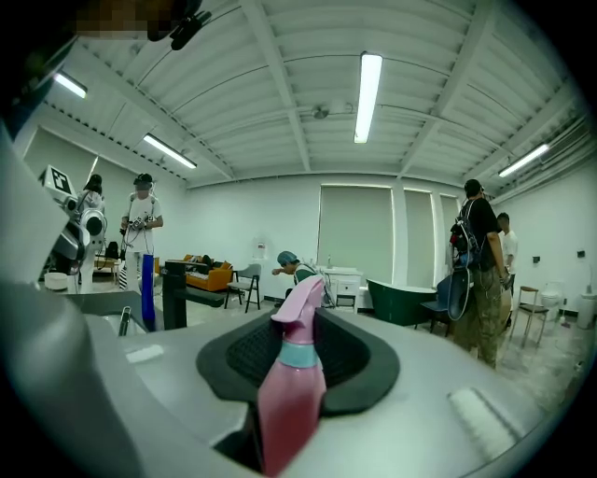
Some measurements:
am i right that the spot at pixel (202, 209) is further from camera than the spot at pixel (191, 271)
yes
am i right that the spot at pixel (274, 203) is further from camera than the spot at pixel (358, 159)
yes
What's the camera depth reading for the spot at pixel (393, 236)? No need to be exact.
261 centimeters
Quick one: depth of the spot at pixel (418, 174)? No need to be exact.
226 centimeters
